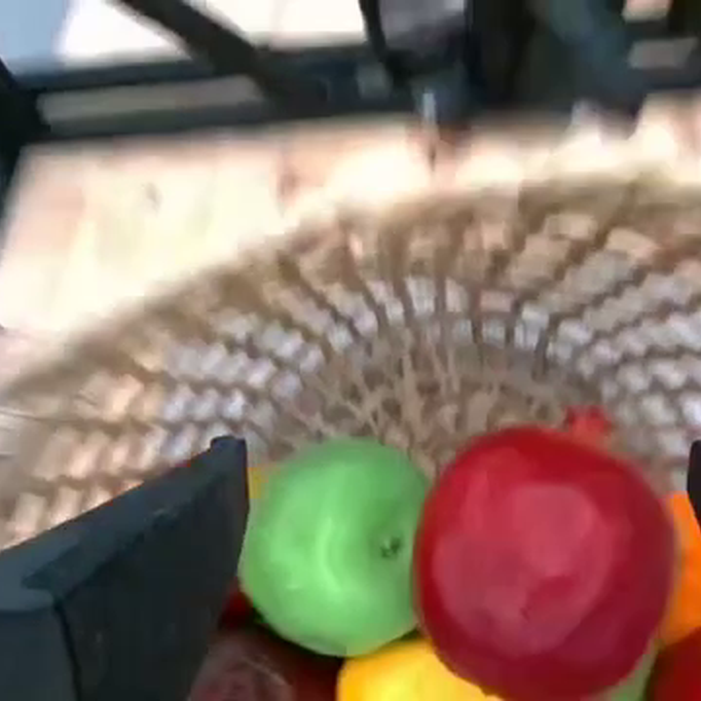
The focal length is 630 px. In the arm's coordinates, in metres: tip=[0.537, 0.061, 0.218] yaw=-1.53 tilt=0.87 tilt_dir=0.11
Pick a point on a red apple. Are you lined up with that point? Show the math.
Red apple: pixel (544, 557)
Spot straight below the gripper: (481, 553)
Error right in the image ≈ 0.016 m
Error up in the image ≈ -0.003 m
Image right, in the arm's axes = (cos(yaw), sin(yaw)) = (cos(-1.53), sin(-1.53)) = (0.041, -0.999)
Image up, in the arm's axes = (-sin(yaw), cos(yaw)) = (0.999, 0.041)
Move = error right * image right + error up * image up = 0.016 * (0.041, -0.999) + (-0.003) * (0.999, 0.041) = (-0.002, -0.016) m
New position = tip + move = (0.537, 0.061) + (-0.002, -0.016) = (0.535, 0.045) m
Length of the move = sqrt((-0.002)^2 + (-0.016)^2) = 0.016 m
Lined up (within 0.02 m)? 0.016 < 0.02, so yes
